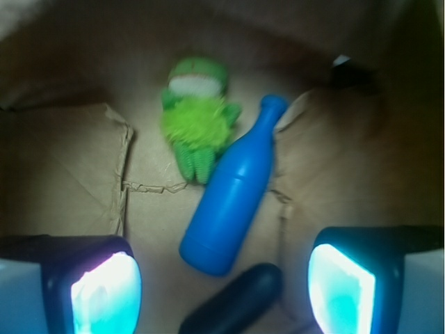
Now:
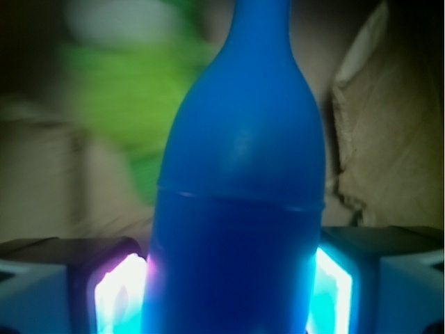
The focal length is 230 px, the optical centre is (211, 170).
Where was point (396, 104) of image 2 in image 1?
[317, 145]
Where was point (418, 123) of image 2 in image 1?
[331, 158]
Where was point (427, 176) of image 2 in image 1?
[334, 191]
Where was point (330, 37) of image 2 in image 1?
[285, 102]
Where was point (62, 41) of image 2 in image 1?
[133, 77]
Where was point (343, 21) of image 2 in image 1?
[295, 93]
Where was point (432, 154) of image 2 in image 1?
[339, 178]
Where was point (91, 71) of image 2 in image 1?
[148, 98]
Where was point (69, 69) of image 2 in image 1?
[135, 95]
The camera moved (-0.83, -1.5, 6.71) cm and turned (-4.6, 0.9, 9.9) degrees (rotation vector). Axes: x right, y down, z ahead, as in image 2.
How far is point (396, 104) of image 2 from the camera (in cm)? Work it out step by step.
In image 1: (317, 145)
Lens distortion: too large to triangulate
Estimated depth ≈ 8.4 cm
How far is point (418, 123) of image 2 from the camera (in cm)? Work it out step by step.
In image 1: (331, 158)
Lens distortion: too large to triangulate
Estimated depth ≈ 8.5 cm
